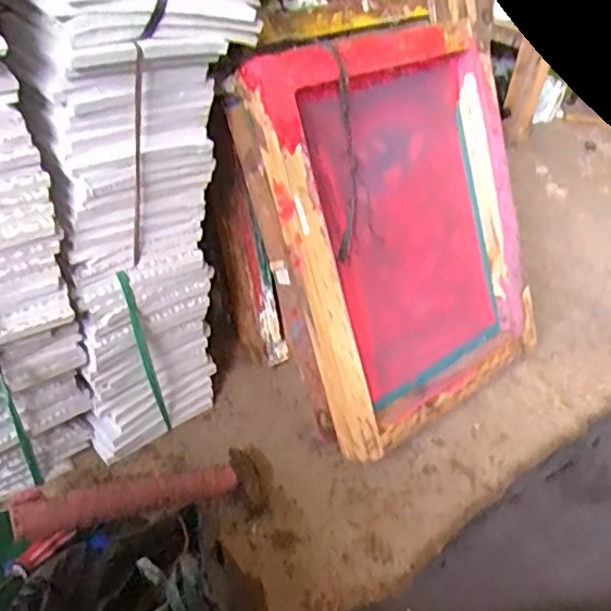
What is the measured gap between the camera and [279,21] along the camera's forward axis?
711mm

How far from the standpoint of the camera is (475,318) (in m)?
0.90

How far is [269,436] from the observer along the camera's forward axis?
2.703 feet

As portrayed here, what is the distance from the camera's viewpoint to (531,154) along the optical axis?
1373 millimetres

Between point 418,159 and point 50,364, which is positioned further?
point 418,159

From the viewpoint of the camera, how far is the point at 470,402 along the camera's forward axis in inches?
33.77

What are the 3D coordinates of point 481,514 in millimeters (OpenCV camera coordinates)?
(203, 242, 726)

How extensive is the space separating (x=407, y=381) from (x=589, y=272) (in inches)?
19.54

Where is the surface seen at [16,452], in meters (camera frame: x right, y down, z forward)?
(-0.315, 0.161, 0.686)

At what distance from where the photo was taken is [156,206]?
25.53 inches

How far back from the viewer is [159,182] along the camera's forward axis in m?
0.63

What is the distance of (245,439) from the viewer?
32.45 inches

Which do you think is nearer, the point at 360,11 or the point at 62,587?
the point at 62,587

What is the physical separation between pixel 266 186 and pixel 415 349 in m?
0.32

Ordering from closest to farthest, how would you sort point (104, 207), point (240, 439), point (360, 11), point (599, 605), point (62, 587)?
point (62, 587) < point (104, 207) < point (599, 605) < point (360, 11) < point (240, 439)

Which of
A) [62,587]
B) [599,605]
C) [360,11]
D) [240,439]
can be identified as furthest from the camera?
[240,439]

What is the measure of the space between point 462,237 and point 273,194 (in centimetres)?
32.7

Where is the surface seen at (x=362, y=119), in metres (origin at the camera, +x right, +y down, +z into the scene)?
(0.068, -0.221, 0.744)

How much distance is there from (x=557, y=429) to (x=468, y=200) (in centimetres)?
33.2

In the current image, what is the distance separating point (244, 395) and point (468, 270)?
36.0 cm

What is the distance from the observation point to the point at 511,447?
80.5 cm

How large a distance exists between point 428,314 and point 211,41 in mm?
462

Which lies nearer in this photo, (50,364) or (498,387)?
(50,364)
